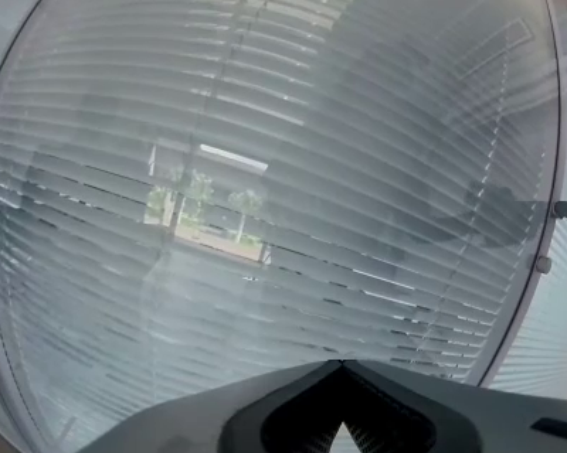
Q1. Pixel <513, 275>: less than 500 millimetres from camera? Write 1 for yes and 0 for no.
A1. 1

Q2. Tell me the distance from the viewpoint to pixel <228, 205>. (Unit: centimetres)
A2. Looks like 23.1 centimetres.

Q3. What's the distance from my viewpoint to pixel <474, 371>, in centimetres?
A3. It's about 22.5 centimetres away.

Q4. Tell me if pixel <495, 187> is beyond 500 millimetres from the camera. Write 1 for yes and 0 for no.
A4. 0

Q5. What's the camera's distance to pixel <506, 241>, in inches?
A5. Somewhere near 8.7 inches.

